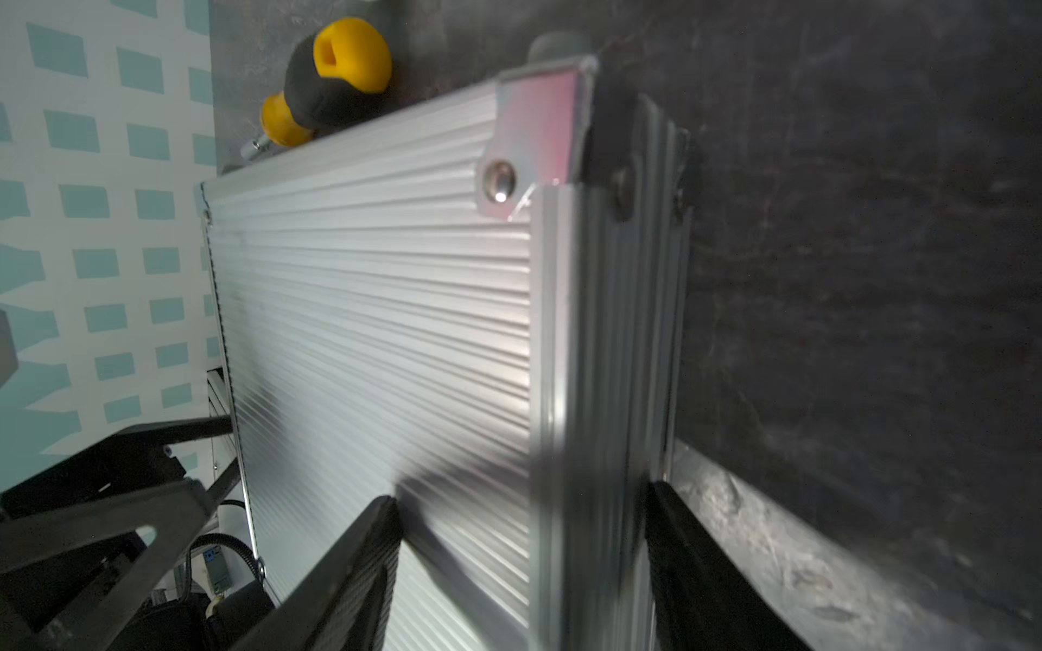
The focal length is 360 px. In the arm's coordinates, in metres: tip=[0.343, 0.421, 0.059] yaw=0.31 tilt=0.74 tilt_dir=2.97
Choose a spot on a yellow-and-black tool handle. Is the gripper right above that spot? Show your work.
Yellow-and-black tool handle: pixel (338, 71)
Where the gripper would land: (515, 524)
Offset right in the picture: about -0.107 m
Offset up in the picture: about 0.136 m
Picture right, in the arm's axes = (cos(yaw), sin(yaw)) = (cos(0.31), sin(0.31)) = (0.952, 0.305)
Picture up, in the arm's axes = (-sin(yaw), cos(yaw)) = (-0.305, 0.952)
Move = offset right * picture right + offset up * picture up = -0.107 * (0.952, 0.305) + 0.136 * (-0.305, 0.952) = (-0.143, 0.097) m
Target = tip + move = (0.343, 0.421) + (-0.143, 0.097) = (0.200, 0.518) m
Length of the move = sqrt((-0.143)^2 + 0.097^2) = 0.173 m
Lined up (within 0.02 m)? 0.173 >= 0.02, so no
